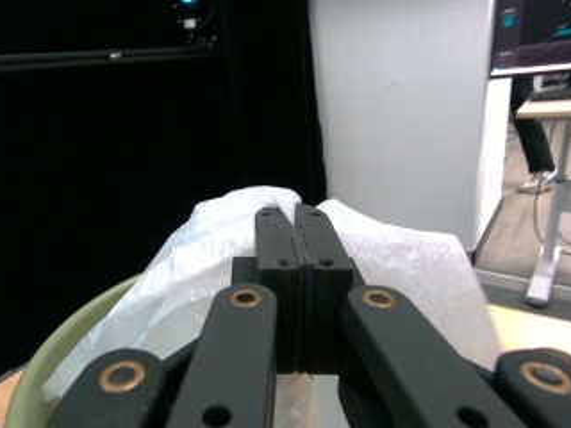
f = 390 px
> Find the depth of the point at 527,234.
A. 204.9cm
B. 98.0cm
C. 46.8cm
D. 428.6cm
A.
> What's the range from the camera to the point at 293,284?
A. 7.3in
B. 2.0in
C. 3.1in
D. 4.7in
C.
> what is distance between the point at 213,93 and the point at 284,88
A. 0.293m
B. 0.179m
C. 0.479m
A.
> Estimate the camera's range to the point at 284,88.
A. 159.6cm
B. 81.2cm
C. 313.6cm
A.
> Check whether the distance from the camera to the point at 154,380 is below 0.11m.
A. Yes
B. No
A.
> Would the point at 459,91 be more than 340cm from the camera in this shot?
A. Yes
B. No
B.
